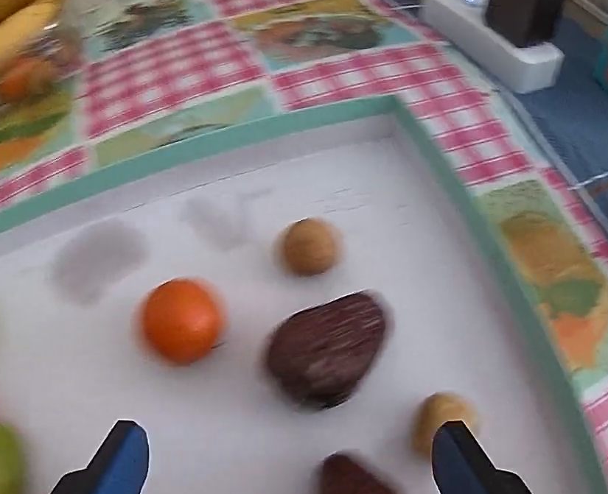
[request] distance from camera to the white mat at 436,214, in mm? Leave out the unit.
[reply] 218
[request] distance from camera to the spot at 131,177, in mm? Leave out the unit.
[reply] 218
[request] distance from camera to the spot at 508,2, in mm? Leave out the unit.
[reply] 248
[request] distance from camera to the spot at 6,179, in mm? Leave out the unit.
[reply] 247
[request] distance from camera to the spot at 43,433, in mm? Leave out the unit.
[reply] 164
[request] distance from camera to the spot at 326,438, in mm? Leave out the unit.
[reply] 162
